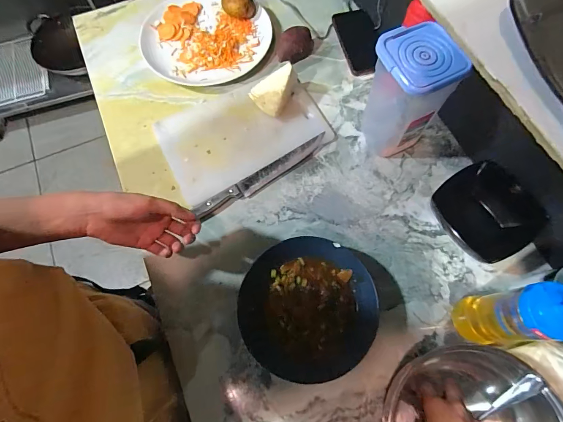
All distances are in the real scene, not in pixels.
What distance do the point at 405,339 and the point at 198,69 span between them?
62.5 cm

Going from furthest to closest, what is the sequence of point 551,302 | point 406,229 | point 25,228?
point 406,229 > point 25,228 > point 551,302

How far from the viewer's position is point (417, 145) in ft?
2.023

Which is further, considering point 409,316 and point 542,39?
point 409,316

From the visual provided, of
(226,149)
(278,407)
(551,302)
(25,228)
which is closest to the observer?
(551,302)

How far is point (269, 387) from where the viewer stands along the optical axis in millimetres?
475

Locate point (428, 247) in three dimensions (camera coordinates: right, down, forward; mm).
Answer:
(243, 60, 546)

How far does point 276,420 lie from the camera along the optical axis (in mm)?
460

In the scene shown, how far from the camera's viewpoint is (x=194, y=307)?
0.512m

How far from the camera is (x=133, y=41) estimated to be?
742 mm

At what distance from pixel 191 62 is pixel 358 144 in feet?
1.235

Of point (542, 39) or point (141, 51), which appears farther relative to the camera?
point (141, 51)

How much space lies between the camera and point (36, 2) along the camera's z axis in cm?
161.7

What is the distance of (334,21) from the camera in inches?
28.71

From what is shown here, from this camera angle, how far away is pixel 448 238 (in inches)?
21.59

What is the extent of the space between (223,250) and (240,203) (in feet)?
0.284

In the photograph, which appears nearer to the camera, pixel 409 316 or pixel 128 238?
pixel 128 238

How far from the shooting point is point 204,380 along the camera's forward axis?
0.482 metres

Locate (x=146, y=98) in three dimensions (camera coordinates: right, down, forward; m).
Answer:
(-0.273, -0.228, 0.678)

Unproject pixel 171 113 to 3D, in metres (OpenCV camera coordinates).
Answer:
(-0.215, -0.190, 0.653)

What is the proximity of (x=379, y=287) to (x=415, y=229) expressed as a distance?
120 mm

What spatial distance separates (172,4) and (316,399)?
2.707 feet

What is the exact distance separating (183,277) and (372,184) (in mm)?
357
